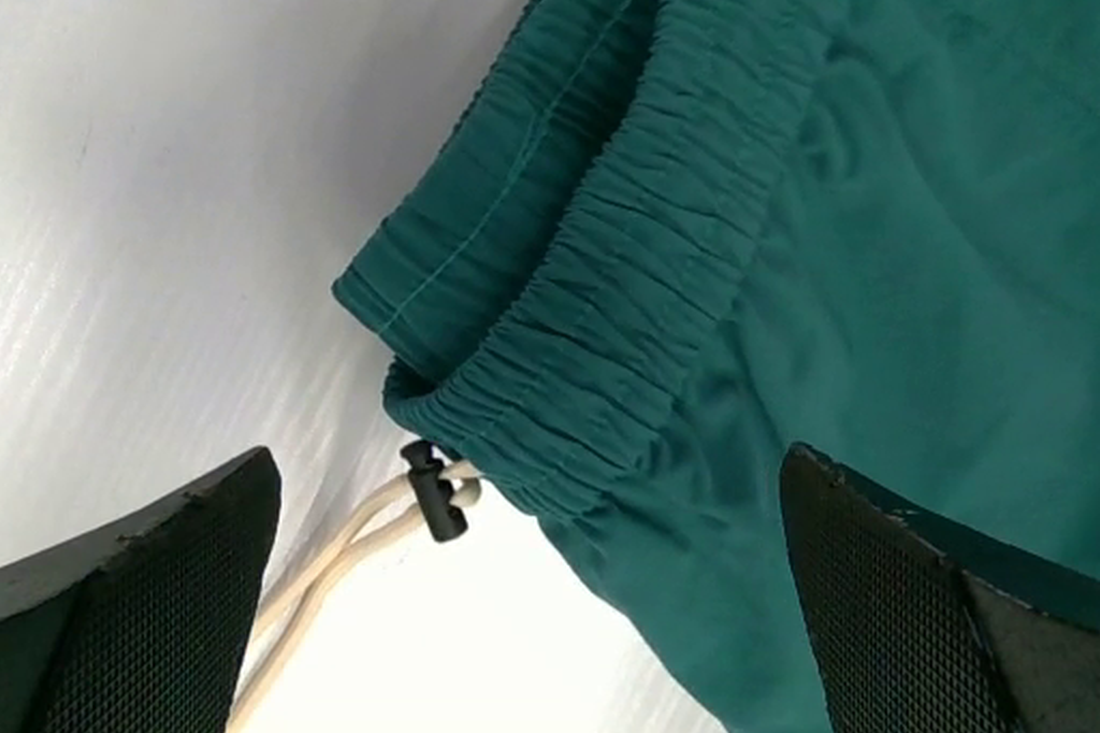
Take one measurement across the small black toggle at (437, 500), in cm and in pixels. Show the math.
Real size ≈ 2.6 cm
Edge pixels: (414, 441), (453, 539)
Size in the image = √((453 - 414)² + (539 - 441)²) = 105 px
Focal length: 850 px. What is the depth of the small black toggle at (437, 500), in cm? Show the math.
Distance = focal length × real size / size in the image = 850 × 2.6 / 105 = 21.0 cm
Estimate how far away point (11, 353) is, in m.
0.209
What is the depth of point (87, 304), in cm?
21.0
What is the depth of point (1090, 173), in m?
0.246
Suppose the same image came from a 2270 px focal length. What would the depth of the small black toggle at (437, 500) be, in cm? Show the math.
Distance = focal length × real size / size in the image = 2270 × 2.6 / 105 = 56.2 cm
